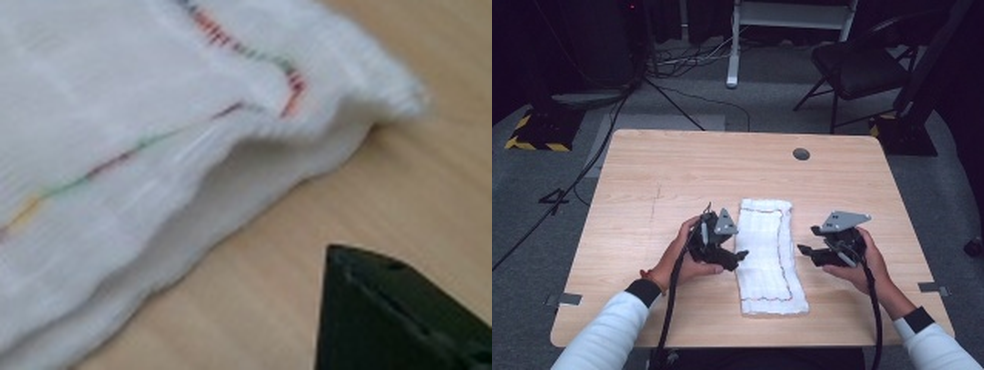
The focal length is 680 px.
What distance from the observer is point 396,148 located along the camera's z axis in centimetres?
22.2

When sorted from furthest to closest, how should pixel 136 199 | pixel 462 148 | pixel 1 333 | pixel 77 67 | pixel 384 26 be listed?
pixel 384 26
pixel 462 148
pixel 77 67
pixel 136 199
pixel 1 333

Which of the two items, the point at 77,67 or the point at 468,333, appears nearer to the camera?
the point at 468,333

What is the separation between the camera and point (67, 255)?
16.4 cm

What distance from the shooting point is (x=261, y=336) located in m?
0.173

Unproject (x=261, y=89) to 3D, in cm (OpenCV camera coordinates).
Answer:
(0.3, -2.8, 20.7)

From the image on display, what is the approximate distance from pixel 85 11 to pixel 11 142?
0.053 m

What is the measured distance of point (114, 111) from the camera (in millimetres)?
191

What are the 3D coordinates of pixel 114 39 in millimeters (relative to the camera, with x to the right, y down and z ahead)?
(-40, -44, 206)

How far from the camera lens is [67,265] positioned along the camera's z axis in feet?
0.534

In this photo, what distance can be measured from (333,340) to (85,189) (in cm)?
9.8

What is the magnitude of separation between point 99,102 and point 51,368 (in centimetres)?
7.8

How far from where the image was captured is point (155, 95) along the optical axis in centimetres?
19.9

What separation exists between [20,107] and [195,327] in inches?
3.05

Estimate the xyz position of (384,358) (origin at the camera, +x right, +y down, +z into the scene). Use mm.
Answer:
(16, 21, 83)

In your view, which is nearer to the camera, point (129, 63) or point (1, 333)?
point (1, 333)

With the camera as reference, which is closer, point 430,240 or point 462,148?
point 430,240

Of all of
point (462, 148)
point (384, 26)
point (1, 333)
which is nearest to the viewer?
point (1, 333)

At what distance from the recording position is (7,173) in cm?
17.3

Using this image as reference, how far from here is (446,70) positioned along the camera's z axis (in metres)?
0.248

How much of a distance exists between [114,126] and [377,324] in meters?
0.120

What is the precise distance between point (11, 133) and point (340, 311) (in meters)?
0.119

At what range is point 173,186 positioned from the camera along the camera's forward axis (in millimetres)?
175
